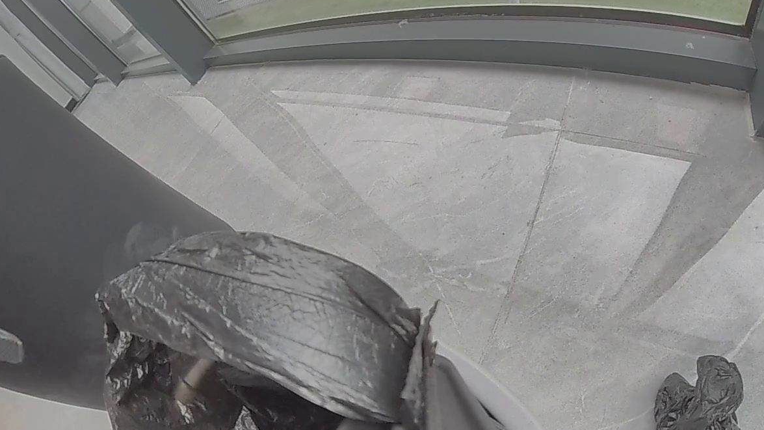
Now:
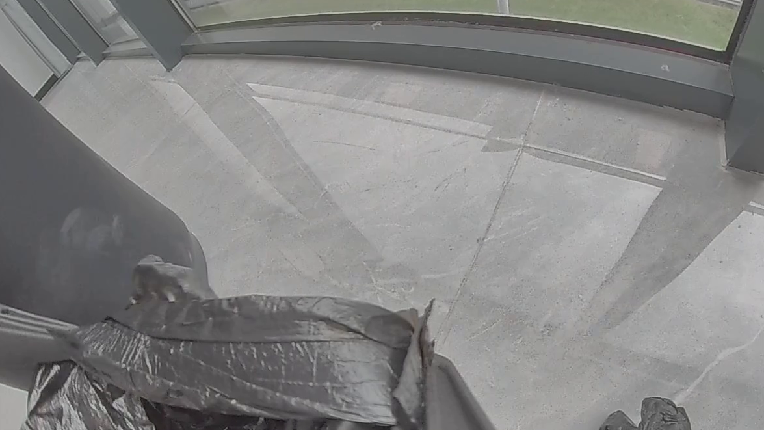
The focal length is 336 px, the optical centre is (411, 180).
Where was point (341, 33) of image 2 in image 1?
[368, 34]
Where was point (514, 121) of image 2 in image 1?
[549, 107]
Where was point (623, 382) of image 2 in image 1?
[675, 346]
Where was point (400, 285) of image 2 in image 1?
[458, 272]
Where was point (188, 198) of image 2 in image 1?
[232, 206]
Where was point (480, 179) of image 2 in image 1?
[523, 165]
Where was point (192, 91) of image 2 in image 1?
[220, 103]
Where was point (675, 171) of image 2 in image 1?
[707, 144]
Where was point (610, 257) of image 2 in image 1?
[654, 230]
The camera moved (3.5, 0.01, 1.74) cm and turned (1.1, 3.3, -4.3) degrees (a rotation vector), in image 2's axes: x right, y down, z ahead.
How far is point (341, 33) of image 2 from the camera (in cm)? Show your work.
In image 1: (368, 34)
Lens distortion: too large to triangulate
Depth: about 62.6 cm
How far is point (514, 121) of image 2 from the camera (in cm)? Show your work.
In image 1: (549, 107)
Lens distortion: too large to triangulate
Depth: about 44.4 cm
